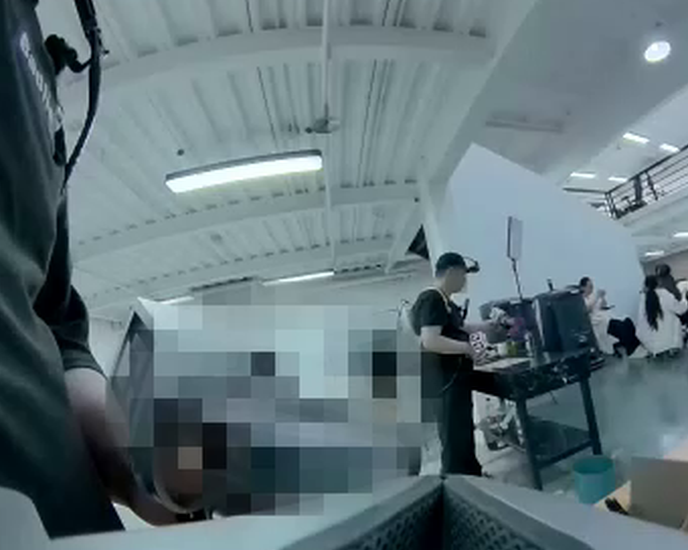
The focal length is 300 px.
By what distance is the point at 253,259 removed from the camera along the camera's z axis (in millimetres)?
4953

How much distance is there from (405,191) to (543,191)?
1755 millimetres

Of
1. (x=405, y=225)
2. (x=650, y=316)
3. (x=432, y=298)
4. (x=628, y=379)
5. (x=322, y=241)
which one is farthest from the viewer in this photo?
(x=322, y=241)

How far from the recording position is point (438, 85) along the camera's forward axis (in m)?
2.150

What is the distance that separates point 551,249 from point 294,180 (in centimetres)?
298.1

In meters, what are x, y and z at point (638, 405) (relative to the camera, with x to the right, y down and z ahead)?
(2.253, 0.973, 1.496)

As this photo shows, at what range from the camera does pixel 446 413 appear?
1547 mm

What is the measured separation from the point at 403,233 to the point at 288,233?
159.2cm

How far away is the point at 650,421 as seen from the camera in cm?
121.6

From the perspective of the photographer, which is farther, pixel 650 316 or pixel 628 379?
pixel 650 316

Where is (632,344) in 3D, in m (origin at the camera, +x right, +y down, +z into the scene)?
(3.385, 0.723, 2.503)

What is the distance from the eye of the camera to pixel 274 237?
4510mm

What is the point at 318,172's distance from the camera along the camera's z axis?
323.6cm

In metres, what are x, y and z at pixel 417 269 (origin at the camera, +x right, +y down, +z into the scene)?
(1.083, -0.094, 4.541)

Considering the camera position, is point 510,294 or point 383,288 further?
point 383,288

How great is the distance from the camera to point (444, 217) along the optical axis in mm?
3119

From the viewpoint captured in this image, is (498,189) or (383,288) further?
(383,288)

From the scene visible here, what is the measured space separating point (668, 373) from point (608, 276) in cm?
164.1

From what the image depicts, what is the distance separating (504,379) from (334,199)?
2.711 meters

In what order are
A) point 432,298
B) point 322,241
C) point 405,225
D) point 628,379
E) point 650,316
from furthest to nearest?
point 322,241, point 405,225, point 650,316, point 628,379, point 432,298

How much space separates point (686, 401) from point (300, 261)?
16.209ft

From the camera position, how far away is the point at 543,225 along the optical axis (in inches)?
124.66

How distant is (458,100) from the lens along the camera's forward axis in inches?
84.58
